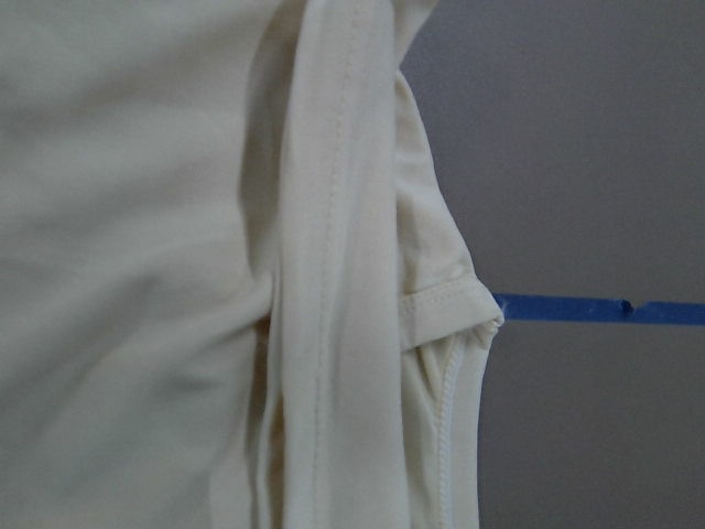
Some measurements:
In the real scene, pixel (484, 303) and pixel (187, 422) are separated by 109 mm, point to point.
Looking through the camera, pixel (206, 93) is about 171 mm away.
As the crow flies, pixel (346, 139) to pixel (475, 387) is 104 mm.
In camera coordinates, pixel (58, 49) has a depth of 153 mm.
